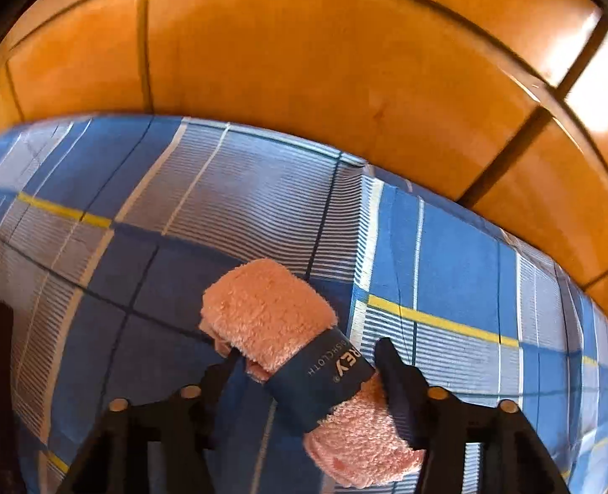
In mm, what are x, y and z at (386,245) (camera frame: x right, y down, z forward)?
(55, -2, 165)

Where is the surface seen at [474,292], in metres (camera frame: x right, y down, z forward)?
(0.133, 0.033, 0.168)

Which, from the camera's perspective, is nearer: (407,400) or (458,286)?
(407,400)

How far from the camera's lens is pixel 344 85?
0.187 m

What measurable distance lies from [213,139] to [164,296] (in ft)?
0.430

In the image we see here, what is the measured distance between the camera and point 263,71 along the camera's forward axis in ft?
0.614

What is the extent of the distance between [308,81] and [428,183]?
0.160 meters

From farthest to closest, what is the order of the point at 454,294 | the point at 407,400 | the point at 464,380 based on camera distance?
1. the point at 454,294
2. the point at 464,380
3. the point at 407,400

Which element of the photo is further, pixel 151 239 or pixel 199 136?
pixel 199 136

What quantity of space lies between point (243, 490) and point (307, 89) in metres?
0.281

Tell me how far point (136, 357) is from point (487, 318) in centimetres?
23.9

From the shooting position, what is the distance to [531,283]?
19.4cm

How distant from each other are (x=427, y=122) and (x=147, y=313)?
255 millimetres

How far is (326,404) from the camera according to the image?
0.080 metres

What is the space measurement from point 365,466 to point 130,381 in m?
0.115

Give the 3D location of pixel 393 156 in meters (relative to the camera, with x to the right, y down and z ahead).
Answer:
(0.087, -0.091, 0.234)

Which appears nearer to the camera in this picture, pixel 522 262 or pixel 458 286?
pixel 458 286

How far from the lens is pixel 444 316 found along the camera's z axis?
0.152 m

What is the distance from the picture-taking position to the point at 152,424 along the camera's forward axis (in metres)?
0.057

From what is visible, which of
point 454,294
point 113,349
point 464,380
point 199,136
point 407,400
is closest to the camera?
point 407,400

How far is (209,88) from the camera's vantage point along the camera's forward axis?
0.206 m

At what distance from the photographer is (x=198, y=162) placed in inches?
6.88

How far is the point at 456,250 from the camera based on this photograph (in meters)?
0.179
